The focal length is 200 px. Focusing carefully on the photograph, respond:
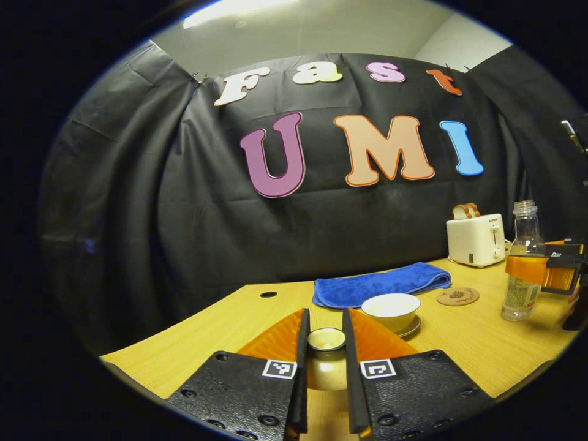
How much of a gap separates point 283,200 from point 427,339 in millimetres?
598

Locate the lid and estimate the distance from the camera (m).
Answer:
[326,339], 0.097 m

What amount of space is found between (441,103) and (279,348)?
3.428 feet

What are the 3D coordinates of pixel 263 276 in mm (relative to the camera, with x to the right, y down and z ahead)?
(-116, 231, 687)

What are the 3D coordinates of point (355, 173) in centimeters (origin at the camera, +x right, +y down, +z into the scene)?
(19.6, -17.8, 59.8)

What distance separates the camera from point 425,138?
0.558 meters

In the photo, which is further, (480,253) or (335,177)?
(335,177)

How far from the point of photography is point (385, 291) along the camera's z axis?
35.6cm

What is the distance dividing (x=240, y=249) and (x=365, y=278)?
45.2cm

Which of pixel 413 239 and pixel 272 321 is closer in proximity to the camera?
pixel 272 321

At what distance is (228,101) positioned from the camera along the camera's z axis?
754 mm

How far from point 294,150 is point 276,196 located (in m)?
0.185

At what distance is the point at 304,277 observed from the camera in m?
0.668

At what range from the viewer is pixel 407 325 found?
0.653ft

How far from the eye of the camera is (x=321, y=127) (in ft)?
2.097

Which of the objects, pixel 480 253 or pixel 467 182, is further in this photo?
pixel 467 182

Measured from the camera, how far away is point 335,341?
0.093 meters

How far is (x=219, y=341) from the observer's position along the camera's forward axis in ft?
0.821
